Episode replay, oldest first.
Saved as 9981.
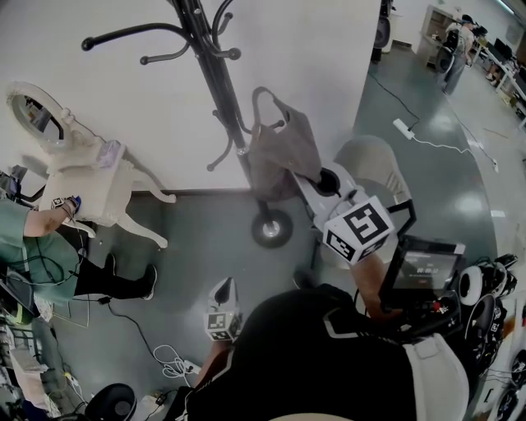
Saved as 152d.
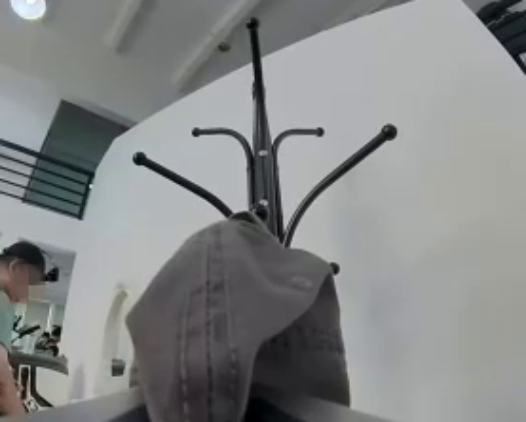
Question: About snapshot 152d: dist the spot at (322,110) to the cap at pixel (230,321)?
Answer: Best guess: 797 millimetres.

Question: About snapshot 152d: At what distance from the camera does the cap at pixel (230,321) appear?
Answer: Approximately 84 millimetres.

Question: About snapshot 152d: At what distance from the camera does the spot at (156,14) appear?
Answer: 3960 millimetres.

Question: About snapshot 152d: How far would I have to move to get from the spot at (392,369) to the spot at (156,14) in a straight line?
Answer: I'd say 5262 millimetres.

